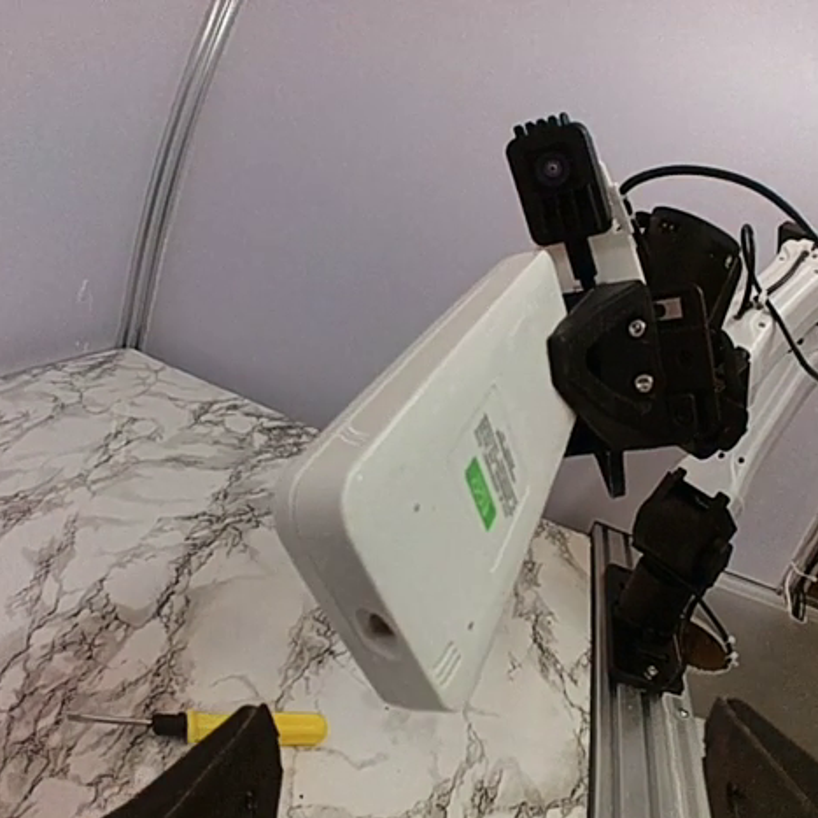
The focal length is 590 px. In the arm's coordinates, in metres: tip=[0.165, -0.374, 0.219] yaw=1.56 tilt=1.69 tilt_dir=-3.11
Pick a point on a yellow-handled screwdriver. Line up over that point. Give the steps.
Yellow-handled screwdriver: pixel (296, 727)
Going straight down, the gripper lands: below the picture
Error right in the picture ≈ -0.049 m
Error up in the picture ≈ 0.159 m
Picture right, in the arm's axes = (cos(yaw), sin(yaw)) = (cos(1.56), sin(1.56)) = (0.011, 1.000)
Picture up, in the arm's axes = (-sin(yaw), cos(yaw)) = (-1.000, 0.011)
Move = error right × picture right + error up × picture up = -0.049 × (0.011, 1.000) + 0.159 × (-1.000, 0.011) = (-0.160, -0.047) m
Goal = tip + move = (0.165, -0.374) + (-0.160, -0.047) = (0.005, -0.421) m
Length of the move = √((-0.160)² + (-0.047)²) = 0.167 m
Lined up before moving (within 0.02 m)? 0.167 ≥ 0.02, so no
